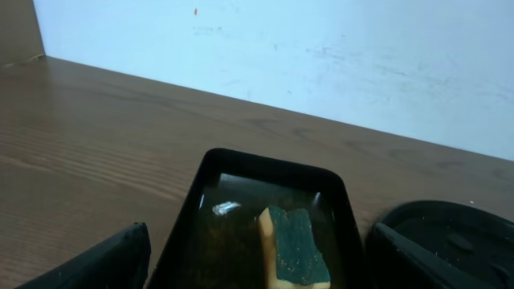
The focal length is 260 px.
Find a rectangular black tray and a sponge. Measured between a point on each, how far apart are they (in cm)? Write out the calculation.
Rectangular black tray: at (211, 257), depth ≈ 25.8 cm
Sponge: at (295, 267), depth ≈ 23.6 cm
Difference in the image plane ≈ 8.0 cm
Depth difference = 25.8 - 23.6 = 2.2 cm
Total distance = √(difference in the image plane² + depth difference²) = √(8.0² + 2.2²) = 8.3 cm
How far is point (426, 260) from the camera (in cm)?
6.7
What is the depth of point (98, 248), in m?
0.071
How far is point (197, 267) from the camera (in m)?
0.246
